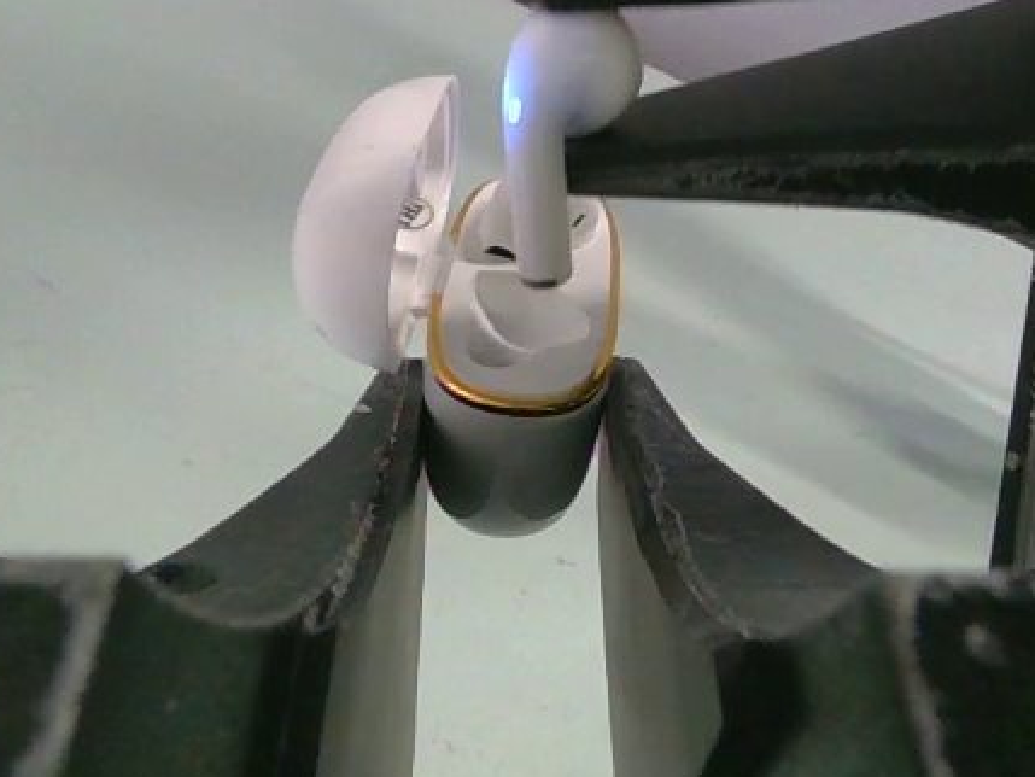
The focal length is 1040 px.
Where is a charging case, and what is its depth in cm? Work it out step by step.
Position in the image: (396, 269)
Edges: (353, 114), (589, 450)
Size in the image = sqrt((589 - 353)**2 + (450 - 114)**2) = 411 px
True size ~ 5.0 cm
Depth = focal length * true size / size in the image = 1040 * 5.0 / 411 = 12.7 cm
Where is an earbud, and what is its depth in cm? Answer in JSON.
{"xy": [575, 59], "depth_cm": 10.9}
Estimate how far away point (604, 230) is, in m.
0.139
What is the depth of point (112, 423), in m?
0.451
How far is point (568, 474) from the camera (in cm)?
12.7
